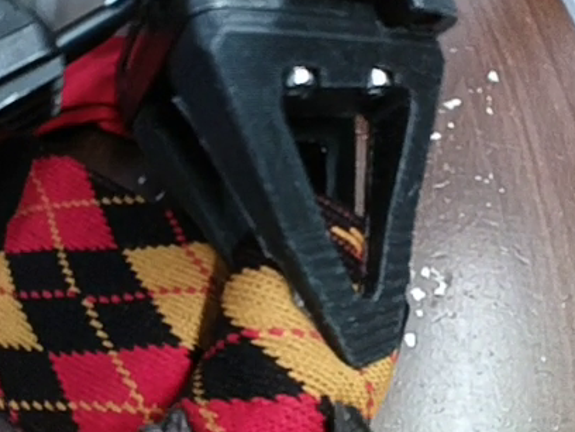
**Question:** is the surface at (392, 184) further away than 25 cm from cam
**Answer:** nope

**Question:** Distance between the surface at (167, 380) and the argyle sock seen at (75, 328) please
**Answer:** 2.9 cm

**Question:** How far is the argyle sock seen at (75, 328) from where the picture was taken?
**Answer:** 11.3 cm

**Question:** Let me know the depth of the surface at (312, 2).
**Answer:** 9.1 cm

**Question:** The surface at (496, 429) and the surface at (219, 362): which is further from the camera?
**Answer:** the surface at (496, 429)

